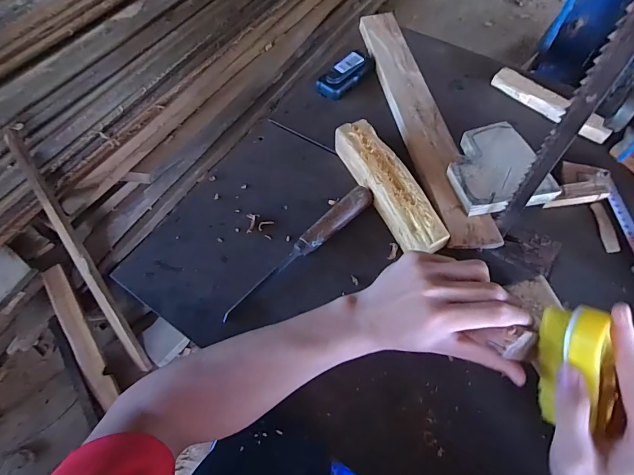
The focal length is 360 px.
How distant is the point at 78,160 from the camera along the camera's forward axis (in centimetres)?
108.8

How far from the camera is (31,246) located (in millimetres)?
1091

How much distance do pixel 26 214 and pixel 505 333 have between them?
1255mm

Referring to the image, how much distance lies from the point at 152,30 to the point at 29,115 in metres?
0.454

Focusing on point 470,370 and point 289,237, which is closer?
point 470,370

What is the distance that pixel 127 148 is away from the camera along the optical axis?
115.9cm

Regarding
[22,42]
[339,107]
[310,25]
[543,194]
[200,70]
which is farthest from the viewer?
[310,25]

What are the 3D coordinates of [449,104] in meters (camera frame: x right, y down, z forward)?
(0.214, -0.215, 0.586)

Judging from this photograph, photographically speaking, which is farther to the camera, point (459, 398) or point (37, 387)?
point (37, 387)

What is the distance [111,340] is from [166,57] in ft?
3.080

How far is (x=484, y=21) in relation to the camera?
1770mm

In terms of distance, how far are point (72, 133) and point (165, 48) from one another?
413 mm

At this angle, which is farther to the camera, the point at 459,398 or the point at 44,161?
the point at 44,161

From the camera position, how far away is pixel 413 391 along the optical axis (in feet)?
1.226

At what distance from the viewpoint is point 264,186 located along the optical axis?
0.512 m

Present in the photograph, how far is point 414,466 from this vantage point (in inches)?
13.76

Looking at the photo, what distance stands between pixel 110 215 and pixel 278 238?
38.97 inches

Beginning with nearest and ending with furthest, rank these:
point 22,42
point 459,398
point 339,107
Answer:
point 459,398, point 339,107, point 22,42

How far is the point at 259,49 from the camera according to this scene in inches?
54.86

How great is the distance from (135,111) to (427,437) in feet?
4.031

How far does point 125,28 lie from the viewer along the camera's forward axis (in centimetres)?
112.4

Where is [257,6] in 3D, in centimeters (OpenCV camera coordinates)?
(-23.3, -89.8, 140.2)

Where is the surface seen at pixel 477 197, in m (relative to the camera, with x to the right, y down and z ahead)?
(0.193, -0.048, 0.434)
